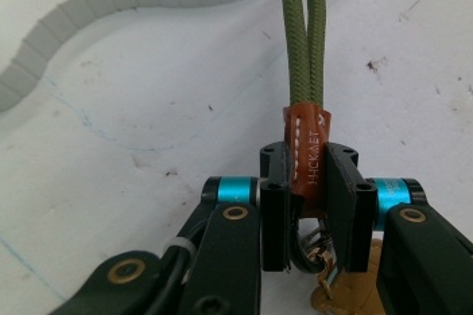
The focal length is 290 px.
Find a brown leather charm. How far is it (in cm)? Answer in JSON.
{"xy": [307, 119], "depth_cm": 9.8}
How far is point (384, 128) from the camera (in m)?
0.147
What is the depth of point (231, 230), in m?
0.065
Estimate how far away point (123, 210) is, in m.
0.121
